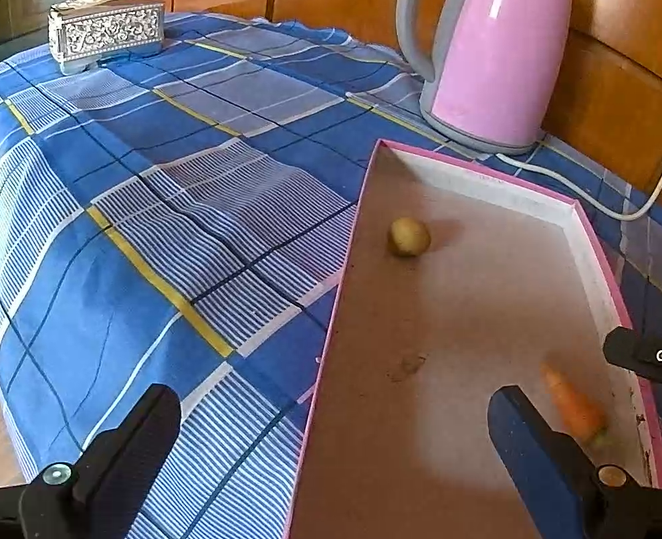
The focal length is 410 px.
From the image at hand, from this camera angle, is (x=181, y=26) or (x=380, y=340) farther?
(x=181, y=26)

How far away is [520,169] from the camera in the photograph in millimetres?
383

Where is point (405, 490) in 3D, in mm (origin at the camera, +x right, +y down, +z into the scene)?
(32, 94, 155)

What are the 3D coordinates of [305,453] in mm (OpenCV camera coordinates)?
(-9, 66, 137)

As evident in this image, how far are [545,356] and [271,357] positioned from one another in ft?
0.52

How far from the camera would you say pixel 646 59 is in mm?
360

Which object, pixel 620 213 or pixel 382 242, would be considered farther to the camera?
pixel 620 213

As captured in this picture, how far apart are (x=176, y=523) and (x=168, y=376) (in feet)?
0.24

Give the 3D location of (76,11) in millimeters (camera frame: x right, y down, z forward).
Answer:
(-338, -343, 388)

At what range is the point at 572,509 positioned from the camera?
0.06 metres

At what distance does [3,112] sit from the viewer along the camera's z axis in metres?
0.35

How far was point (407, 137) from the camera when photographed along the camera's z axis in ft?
1.28

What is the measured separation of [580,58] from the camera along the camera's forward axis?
0.42m

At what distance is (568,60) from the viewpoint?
43.5 cm

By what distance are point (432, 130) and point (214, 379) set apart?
1.109 feet

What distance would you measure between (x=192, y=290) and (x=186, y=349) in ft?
0.12

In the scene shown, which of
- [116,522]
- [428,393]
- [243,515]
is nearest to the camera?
[116,522]

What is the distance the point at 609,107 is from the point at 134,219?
56.6cm

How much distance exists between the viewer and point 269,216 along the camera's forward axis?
26.9 centimetres

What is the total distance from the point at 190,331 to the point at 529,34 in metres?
0.38

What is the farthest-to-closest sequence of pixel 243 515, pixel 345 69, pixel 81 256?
pixel 345 69 > pixel 81 256 > pixel 243 515

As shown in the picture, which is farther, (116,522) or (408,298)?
(408,298)

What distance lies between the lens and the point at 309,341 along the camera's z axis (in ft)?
0.67
